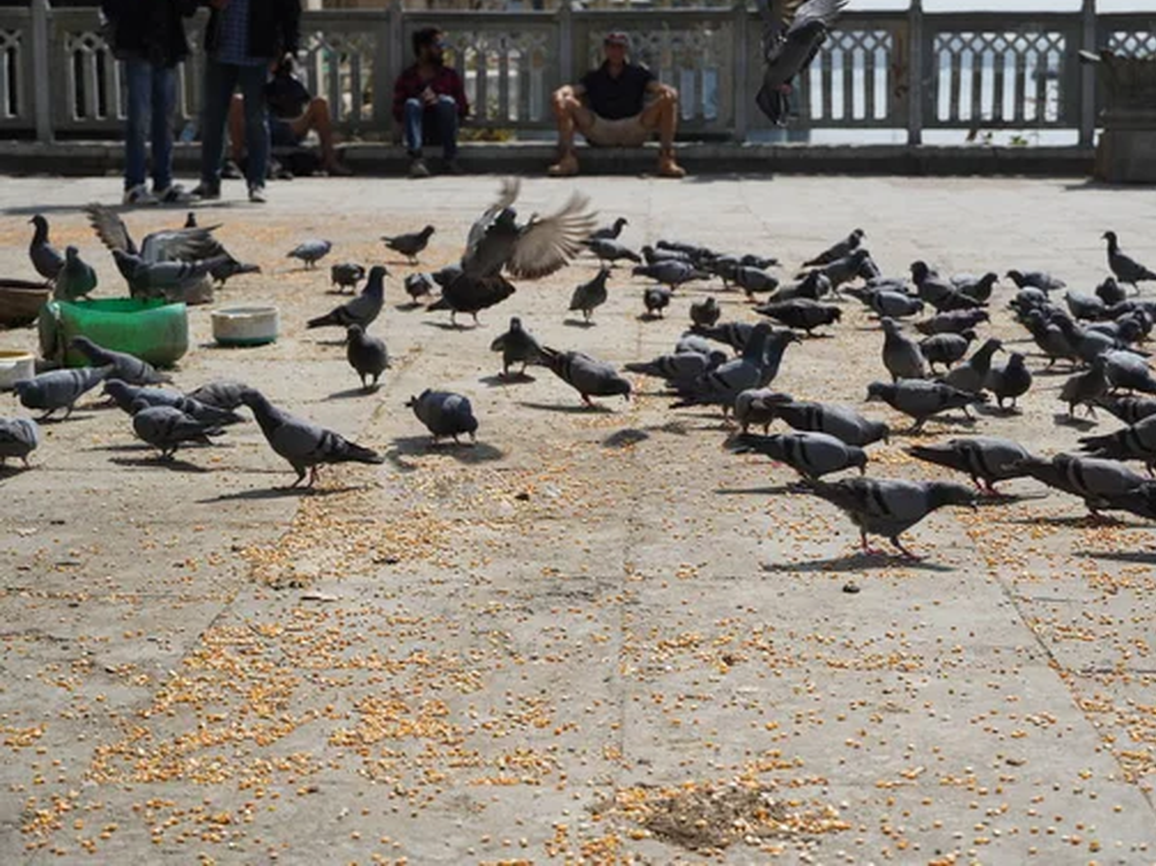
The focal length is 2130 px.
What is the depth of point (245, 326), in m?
10.41
